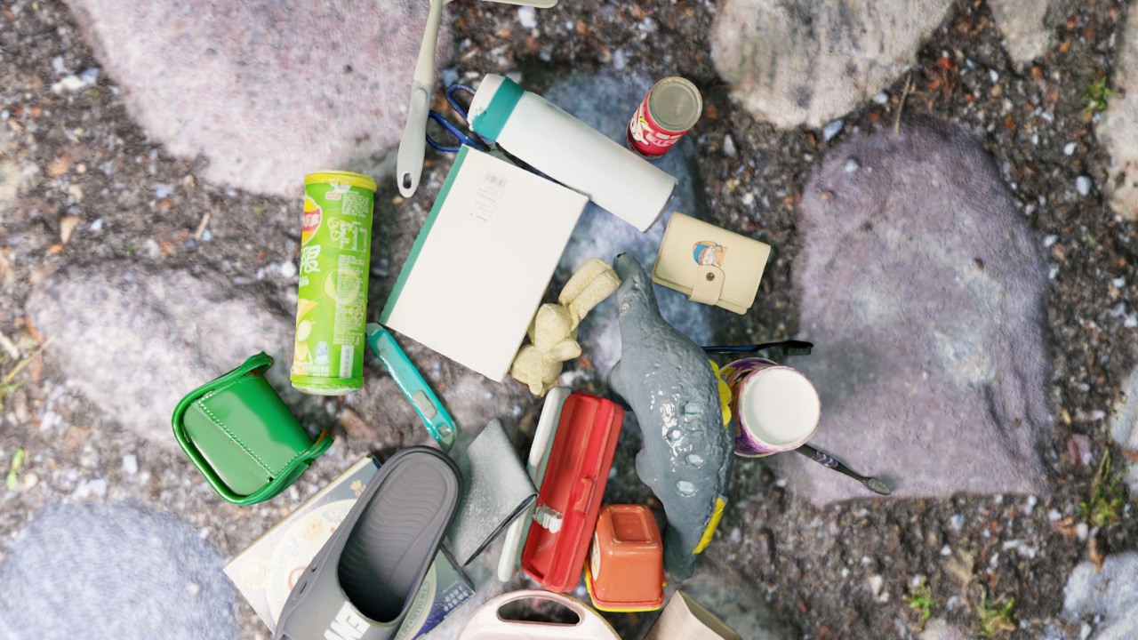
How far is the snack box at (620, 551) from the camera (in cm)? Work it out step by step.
Endpoints: (624, 504), (624, 612)
True span ≈ 10.9 cm
Span in the image = 612 - 504 = 108 px
Focal length ≈ 820 px
Distance from the camera = focal length * true span / span in the image = 820 * 10.9 / 108 = 82.8 cm
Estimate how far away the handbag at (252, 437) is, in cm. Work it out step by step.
Endpoints: (202, 385), (284, 490)
True span ≈ 13.4 cm
Span in the image = sqrt((284 - 202)^2 + (490 - 385)^2) = 133 px
Distance from the camera = focal length * true span / span in the image = 820 * 13.4 / 133 = 82.6 cm
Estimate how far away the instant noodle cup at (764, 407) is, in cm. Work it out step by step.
Endpoints: (732, 407), (821, 407)
True span ≈ 9.3 cm
Span in the image = 821 - 732 = 89 px
Distance from the camera = focal length * true span / span in the image = 820 * 9.3 / 89 = 85.7 cm
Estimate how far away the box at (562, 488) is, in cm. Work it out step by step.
Endpoints: (589, 393), (536, 582)
True span ≈ 20.0 cm
Span in the image = sqrt((589 - 536)^2 + (582 - 393)^2) = 196 px
Distance from the camera = focal length * true span / span in the image = 820 * 20.0 / 196 = 83.7 cm
